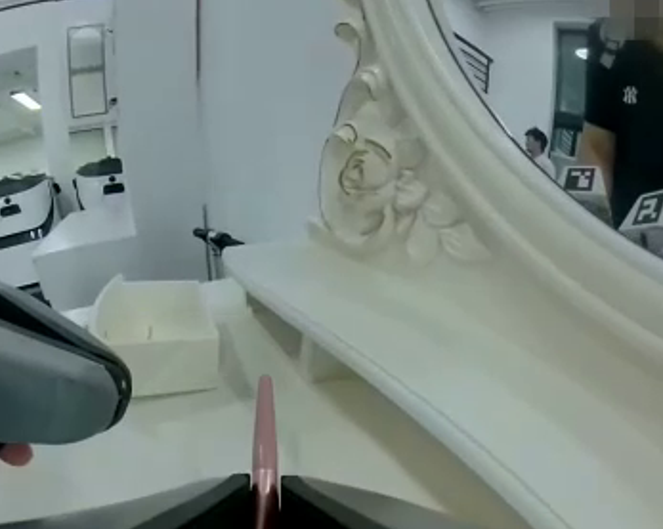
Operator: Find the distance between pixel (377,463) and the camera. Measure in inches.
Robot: Its depth is about 7.4 inches.
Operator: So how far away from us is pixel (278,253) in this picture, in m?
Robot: The depth is 0.350 meters.
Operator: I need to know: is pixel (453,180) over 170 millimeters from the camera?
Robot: yes
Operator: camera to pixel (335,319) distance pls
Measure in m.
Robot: Maybe 0.207 meters.
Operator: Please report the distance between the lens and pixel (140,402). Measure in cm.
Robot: The depth is 20.0 centimeters.
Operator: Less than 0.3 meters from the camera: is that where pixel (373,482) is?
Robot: yes
